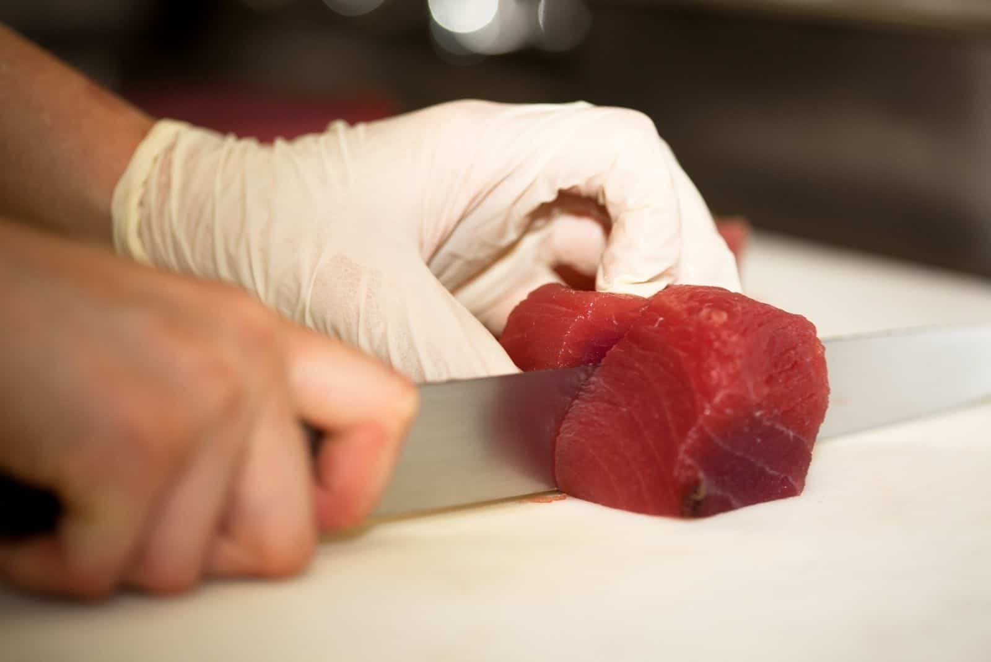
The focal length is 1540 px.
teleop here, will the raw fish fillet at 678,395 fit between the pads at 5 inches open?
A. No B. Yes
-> B. Yes
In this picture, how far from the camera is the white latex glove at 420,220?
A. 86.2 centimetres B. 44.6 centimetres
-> B. 44.6 centimetres
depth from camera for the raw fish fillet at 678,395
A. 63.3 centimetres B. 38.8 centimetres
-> B. 38.8 centimetres
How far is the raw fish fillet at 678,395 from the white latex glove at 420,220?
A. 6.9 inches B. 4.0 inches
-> B. 4.0 inches
